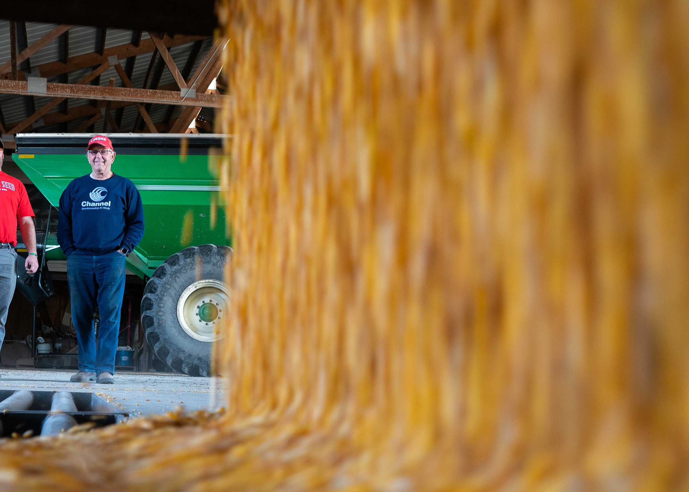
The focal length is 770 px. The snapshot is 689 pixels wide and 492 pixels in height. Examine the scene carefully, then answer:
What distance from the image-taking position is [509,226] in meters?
0.66

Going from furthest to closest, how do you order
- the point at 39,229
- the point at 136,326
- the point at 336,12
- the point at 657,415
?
the point at 136,326 → the point at 39,229 → the point at 336,12 → the point at 657,415

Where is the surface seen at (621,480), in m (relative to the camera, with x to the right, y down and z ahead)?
(0.18, 0.16, 0.53)

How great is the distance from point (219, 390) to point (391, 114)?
270cm

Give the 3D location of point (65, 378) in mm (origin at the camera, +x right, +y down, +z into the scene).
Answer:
(-1871, 885, 4982)

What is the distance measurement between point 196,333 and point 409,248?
4408 mm

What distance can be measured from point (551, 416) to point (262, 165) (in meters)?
0.87

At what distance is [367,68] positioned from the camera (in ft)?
3.07

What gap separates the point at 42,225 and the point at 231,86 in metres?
7.34

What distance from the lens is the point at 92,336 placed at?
14.6 feet

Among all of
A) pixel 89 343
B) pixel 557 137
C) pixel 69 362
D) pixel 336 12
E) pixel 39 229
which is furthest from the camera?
pixel 69 362

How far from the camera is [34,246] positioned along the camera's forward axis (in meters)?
4.73

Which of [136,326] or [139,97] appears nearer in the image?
[139,97]

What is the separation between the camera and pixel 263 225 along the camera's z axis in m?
1.35

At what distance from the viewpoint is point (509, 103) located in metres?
0.67

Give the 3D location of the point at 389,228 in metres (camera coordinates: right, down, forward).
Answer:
(0.05, -0.02, 0.86)

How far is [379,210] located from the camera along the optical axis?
35.0 inches

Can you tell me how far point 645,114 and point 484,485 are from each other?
30 cm

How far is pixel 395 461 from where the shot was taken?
789mm

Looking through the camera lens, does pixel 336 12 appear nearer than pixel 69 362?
Yes

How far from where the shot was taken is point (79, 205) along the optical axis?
4505 millimetres

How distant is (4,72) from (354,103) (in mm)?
10733

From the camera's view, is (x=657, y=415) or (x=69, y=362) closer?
(x=657, y=415)
